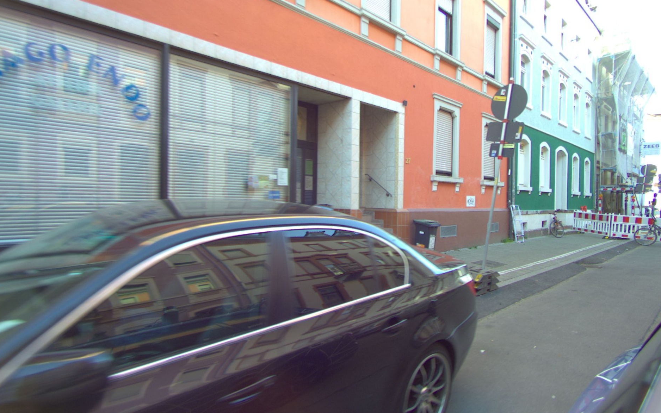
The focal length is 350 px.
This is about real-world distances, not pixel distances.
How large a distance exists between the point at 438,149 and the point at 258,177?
5.74 meters

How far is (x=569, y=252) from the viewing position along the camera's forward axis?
10322 mm

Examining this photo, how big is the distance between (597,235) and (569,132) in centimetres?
497

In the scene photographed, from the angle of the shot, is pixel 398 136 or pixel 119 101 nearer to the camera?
pixel 119 101

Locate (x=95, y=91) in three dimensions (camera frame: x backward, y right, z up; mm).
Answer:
(-4336, -2949, 1386)

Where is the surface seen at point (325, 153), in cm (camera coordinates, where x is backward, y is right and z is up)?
(-777, -12, 114)

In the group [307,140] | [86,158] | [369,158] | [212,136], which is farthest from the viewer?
[369,158]

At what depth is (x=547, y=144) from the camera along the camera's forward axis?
1534 centimetres

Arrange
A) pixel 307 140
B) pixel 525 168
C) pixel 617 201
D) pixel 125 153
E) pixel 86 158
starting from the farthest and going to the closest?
pixel 617 201
pixel 525 168
pixel 307 140
pixel 125 153
pixel 86 158

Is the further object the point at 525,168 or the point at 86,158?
the point at 525,168

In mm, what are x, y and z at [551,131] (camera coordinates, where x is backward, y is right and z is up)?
(-15349, 9638, 3158)

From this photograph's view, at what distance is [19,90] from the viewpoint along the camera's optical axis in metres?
3.92

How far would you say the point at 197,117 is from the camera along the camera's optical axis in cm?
527

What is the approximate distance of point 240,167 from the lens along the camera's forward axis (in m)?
5.71

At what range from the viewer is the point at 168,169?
483 cm

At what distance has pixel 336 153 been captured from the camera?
7.56 m

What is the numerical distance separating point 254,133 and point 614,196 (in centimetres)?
2711

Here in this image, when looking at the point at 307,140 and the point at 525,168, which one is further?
the point at 525,168

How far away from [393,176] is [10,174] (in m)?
6.83

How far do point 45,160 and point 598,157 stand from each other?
2563 centimetres

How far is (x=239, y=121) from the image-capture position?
19.0ft

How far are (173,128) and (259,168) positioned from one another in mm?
1502

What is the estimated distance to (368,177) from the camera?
902 centimetres
